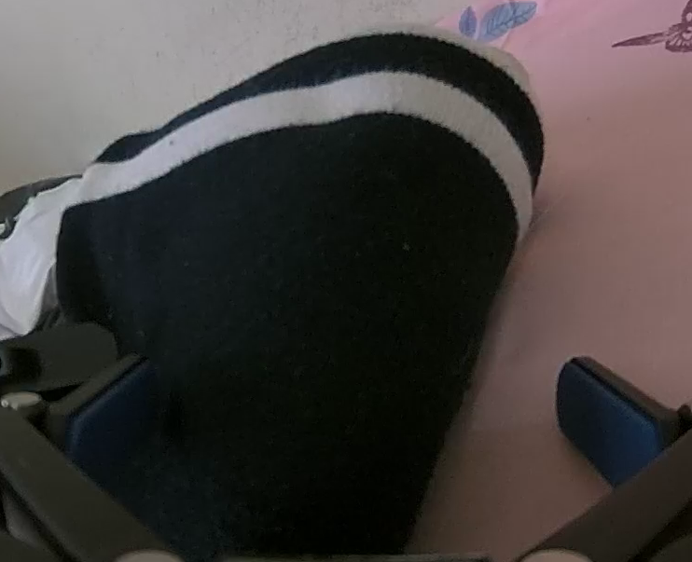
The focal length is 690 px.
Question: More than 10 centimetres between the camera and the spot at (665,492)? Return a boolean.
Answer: false

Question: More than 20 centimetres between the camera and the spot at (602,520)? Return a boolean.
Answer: false

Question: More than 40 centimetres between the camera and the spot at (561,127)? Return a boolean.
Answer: false

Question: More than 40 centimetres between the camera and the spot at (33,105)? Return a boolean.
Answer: true

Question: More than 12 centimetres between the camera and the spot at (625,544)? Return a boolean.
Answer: false

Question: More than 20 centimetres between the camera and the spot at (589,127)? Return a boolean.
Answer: true

